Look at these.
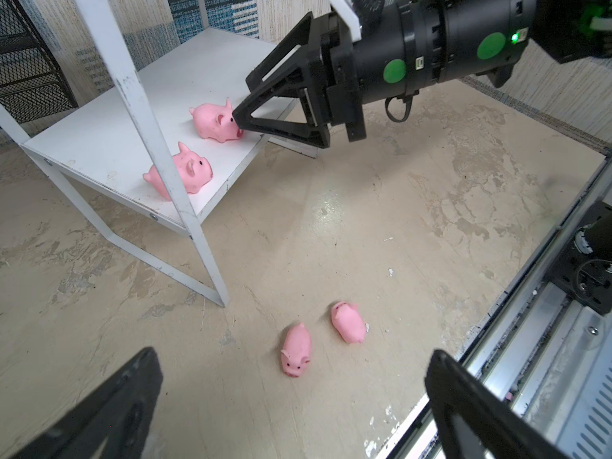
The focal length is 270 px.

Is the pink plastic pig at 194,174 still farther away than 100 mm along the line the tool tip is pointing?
Yes.
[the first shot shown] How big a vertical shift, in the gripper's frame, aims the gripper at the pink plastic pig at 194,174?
18 mm up.
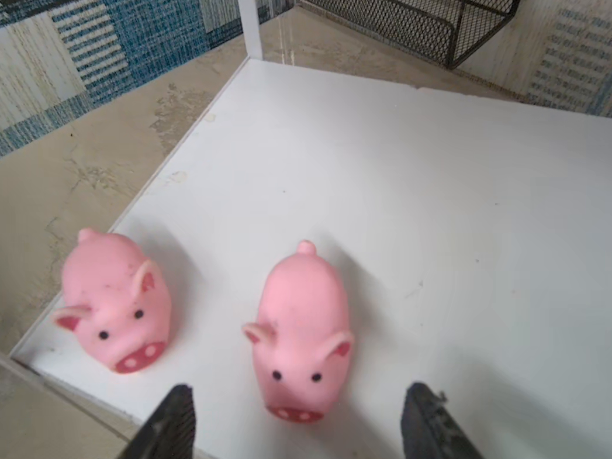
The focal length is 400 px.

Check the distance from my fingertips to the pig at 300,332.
24 mm.
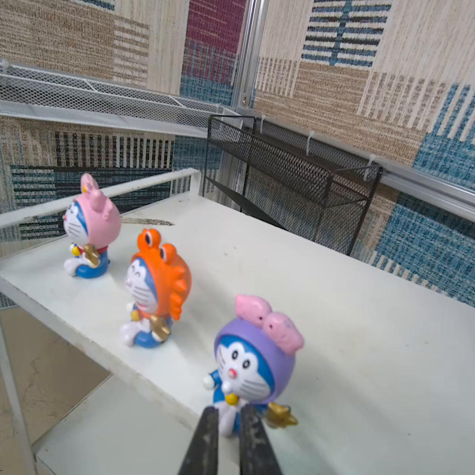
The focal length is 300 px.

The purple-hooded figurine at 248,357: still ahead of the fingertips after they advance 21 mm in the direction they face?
No.
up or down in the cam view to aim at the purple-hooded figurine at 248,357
Up.
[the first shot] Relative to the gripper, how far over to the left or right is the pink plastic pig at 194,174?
77 mm left.
